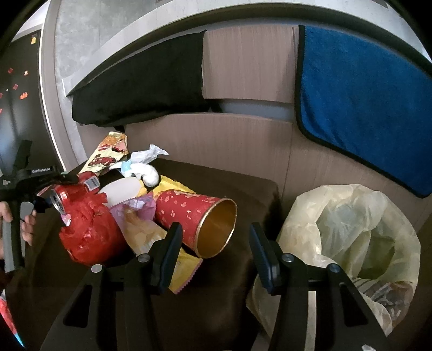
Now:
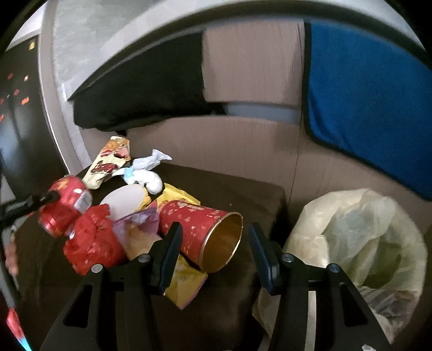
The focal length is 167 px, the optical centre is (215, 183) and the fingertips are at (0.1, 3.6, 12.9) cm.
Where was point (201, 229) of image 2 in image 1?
[197, 213]
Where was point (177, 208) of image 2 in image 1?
[173, 195]
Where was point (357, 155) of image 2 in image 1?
[349, 152]
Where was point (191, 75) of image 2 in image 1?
[190, 74]
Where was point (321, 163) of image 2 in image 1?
[314, 159]
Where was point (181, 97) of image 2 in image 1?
[179, 94]
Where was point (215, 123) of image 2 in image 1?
[211, 120]
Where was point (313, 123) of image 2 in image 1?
[306, 120]
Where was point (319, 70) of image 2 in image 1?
[312, 69]
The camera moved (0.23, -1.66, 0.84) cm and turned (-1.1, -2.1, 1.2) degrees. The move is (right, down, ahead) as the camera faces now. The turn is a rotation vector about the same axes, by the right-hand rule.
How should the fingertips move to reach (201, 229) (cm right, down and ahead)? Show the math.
In image 1: (197, 213)
Lens distortion: too large to triangulate
Depth ≈ 14.6 cm
Right of the camera ≈ -1.2 cm
Down from the camera ≈ 4.2 cm
From the fingertips = (right, down, depth) - fingertips = (-1.2, 4.2, 14.6) - (0.1, 3.6, 12.9) = (-1.3, 0.6, 1.7) cm
Between the fingers? maybe
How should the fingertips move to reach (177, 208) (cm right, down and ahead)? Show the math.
In image 1: (173, 195)
Lens distortion: small
Corrected for the turn = (173, 195) rotated by (1.1, 2.1, -1.2) degrees = (180, 192)
Disparity in y = 192 - 208 = -16 px
Pixels from centre = 192 - 183 = 9 px
Depth = (focal length · move down - pixels from centre · move ahead) / disparity = (167 · (-1.66) - 9 · 0.84) / (-16) = (-277.22 - 7.56) / (-16) = -284.78 / (-16) = 17.8 cm
Right of the camera ≈ -4.2 cm
Down from the camera ≈ 2.8 cm
From the fingertips = (right, down, depth) - fingertips = (-4.2, 2.8, 17.8) - (0.1, 3.6, 12.9) = (-4.3, -0.8, 4.9) cm
Between the fingers? no
